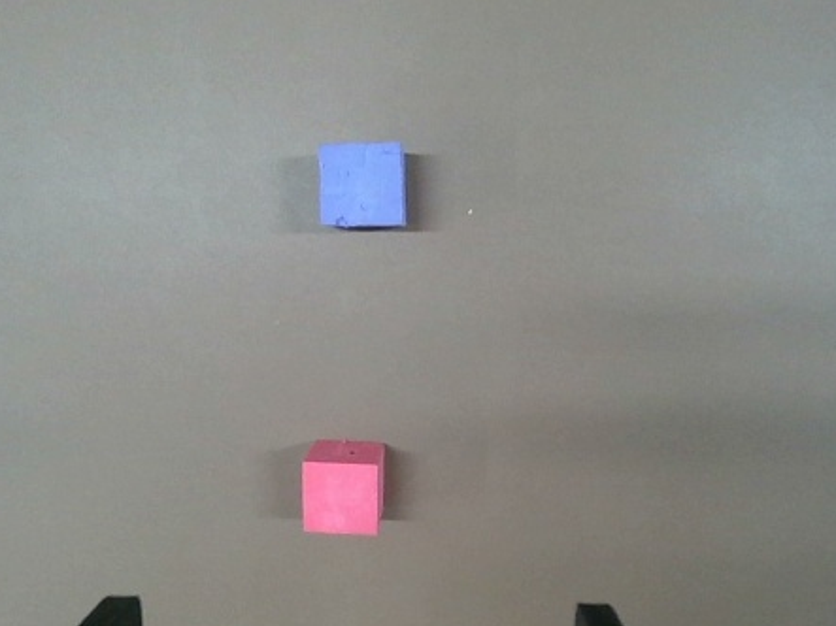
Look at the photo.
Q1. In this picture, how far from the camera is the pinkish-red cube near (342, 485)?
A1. 22.8 in

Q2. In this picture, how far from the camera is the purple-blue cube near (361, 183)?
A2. 21.1 in

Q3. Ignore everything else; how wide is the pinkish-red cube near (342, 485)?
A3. 2.6 in

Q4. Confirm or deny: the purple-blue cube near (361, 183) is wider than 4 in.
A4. nope

